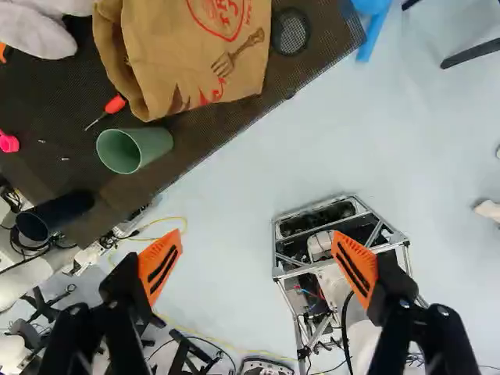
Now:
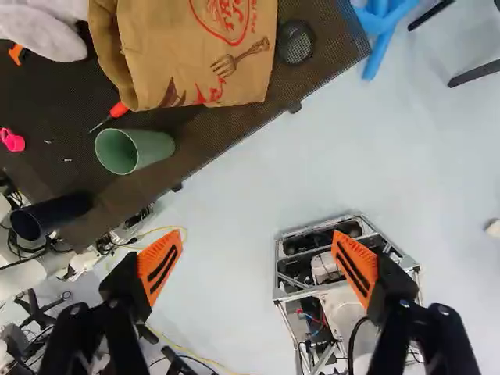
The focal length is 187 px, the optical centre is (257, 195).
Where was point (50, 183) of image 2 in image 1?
[49, 182]
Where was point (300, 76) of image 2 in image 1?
[296, 66]
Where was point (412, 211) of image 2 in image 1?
[404, 192]
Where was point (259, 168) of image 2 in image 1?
[255, 156]
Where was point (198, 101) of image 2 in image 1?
[201, 103]
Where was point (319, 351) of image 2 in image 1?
[316, 322]
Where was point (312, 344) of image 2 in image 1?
[310, 316]
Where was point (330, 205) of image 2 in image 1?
[325, 190]
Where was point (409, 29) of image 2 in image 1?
[403, 8]
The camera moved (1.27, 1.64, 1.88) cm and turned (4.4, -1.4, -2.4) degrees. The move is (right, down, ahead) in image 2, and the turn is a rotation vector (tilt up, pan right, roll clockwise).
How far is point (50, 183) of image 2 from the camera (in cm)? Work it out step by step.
Match in image 1: (49, 182)
Lens distortion: too large to triangulate
Depth by eye ≈ 59.1 cm
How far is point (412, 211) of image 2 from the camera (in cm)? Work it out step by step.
Match in image 1: (404, 192)
Lens distortion: small
Without the rotation = (404, 192) rotated by (-4.4, 1.4, 2.4) degrees = (412, 213)
Parallax in y = 213 - 211 = 2 px, too small to triangulate
Depth by eye ≈ 112.6 cm
